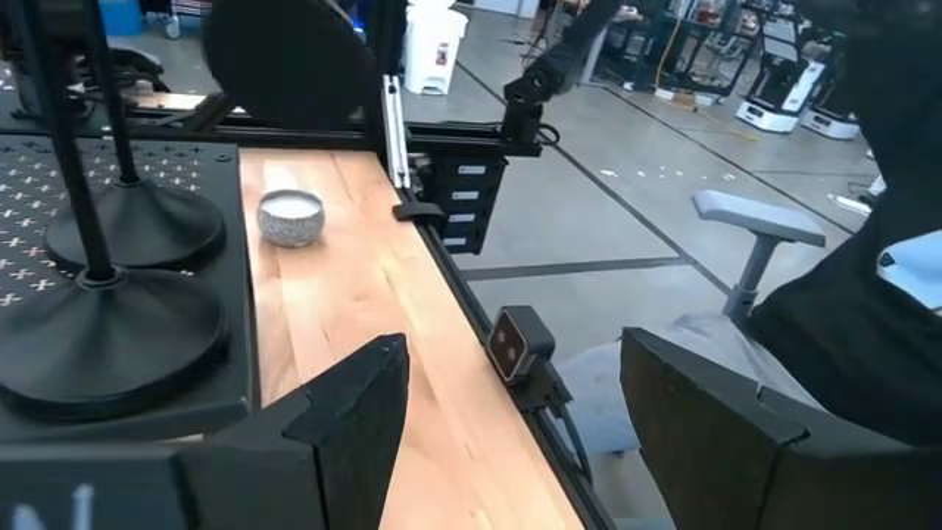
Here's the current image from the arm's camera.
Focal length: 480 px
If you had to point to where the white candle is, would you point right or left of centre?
Left
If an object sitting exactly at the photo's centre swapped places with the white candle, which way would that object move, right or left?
Left
